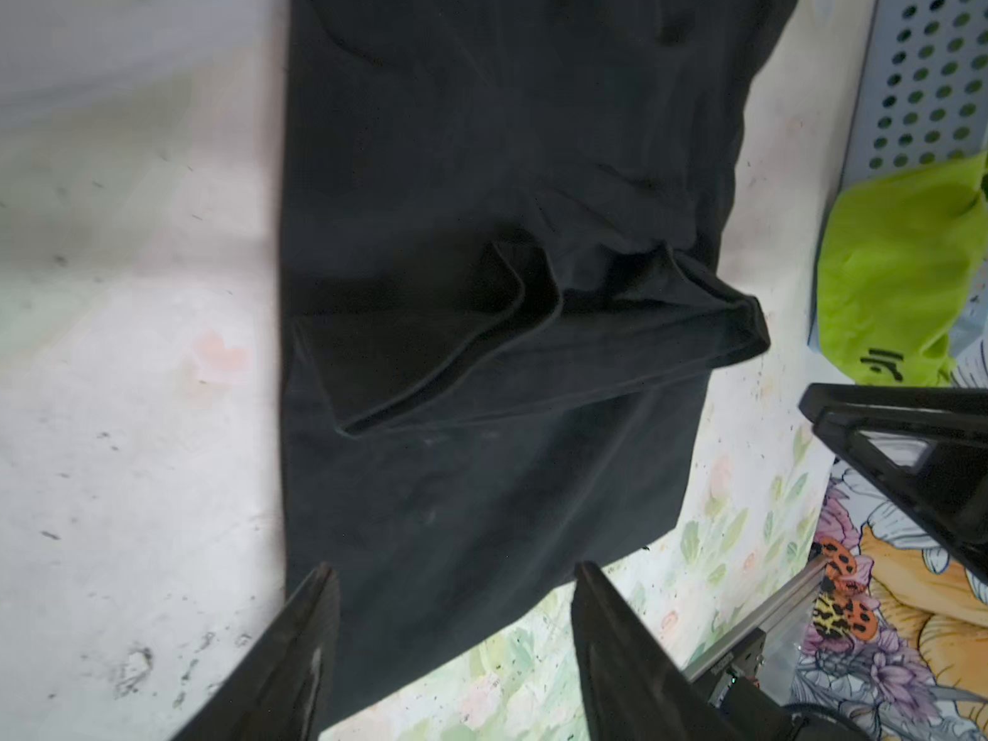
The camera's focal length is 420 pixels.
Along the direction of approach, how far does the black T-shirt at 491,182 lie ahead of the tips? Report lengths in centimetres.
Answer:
About 12.6 centimetres.
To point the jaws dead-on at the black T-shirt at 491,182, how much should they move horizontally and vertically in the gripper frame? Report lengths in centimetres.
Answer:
Right by 1.6 centimetres / up by 6.7 centimetres.
